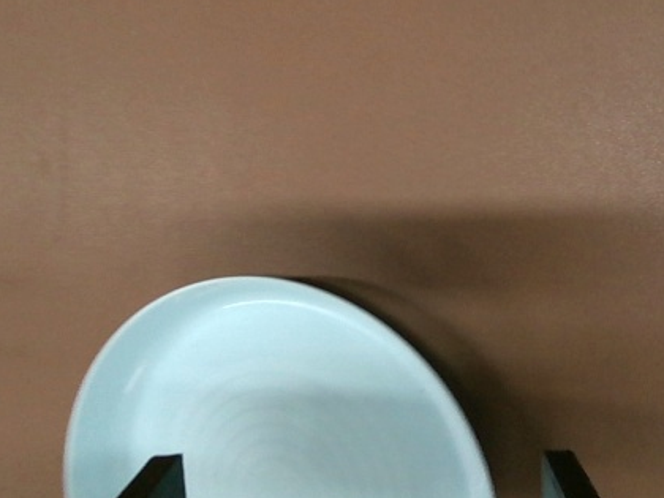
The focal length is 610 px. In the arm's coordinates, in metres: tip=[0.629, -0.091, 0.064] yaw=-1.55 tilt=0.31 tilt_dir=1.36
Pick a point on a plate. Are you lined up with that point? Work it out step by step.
Plate: at (342, 492)
Spot straight below the gripper: (424, 396)
Error right in the image ≈ -0.035 m
Error up in the image ≈ -0.043 m
Image right, in the arm's axes = (cos(yaw), sin(yaw)) = (cos(-1.55), sin(-1.55)) = (0.021, -1.000)
Image up, in the arm's axes = (-sin(yaw), cos(yaw)) = (1.000, 0.021)
Move = error right × image right + error up × image up = -0.035 × (0.021, -1.000) + (-0.043) × (1.000, 0.021) = (-0.044, 0.034) m
New position = tip + move = (0.629, -0.091) + (-0.044, 0.034) = (0.585, -0.057) m
Length of the move = √((-0.044)² + 0.034²) = 0.056 m
Lined up (within 0.02 m)? 0.056 ≥ 0.02, so no
